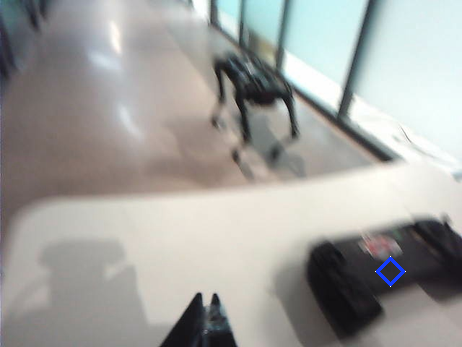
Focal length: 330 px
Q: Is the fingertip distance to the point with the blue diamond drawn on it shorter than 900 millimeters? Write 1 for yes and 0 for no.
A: 1
